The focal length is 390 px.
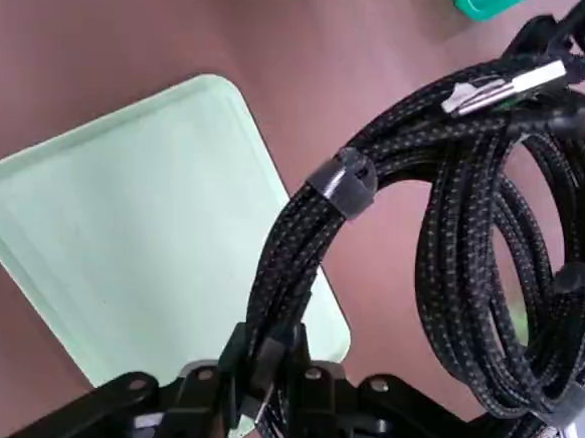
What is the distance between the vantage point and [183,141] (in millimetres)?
392

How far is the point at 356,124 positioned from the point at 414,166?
356mm

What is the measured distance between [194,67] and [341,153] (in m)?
0.317

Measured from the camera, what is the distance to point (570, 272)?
0.152 m

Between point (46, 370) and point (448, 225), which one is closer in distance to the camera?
point (448, 225)

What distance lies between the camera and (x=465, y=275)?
0.385 feet

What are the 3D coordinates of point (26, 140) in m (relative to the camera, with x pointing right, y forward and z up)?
(-0.234, 0.339, 0.070)

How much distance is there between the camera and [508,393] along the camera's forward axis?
4.91 inches

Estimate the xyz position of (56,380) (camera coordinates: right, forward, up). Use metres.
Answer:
(-0.228, 0.374, -0.156)

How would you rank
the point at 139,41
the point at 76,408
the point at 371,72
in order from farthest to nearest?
the point at 371,72
the point at 139,41
the point at 76,408

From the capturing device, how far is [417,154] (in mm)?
122

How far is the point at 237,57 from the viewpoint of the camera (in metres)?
0.402

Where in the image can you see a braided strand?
(301, 232)

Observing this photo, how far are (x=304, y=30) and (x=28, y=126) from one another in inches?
11.36

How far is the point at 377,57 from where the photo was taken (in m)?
0.466

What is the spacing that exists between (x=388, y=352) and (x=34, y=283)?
425 millimetres

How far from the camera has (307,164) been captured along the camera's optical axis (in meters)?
0.448

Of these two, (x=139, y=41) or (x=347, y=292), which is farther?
(x=347, y=292)
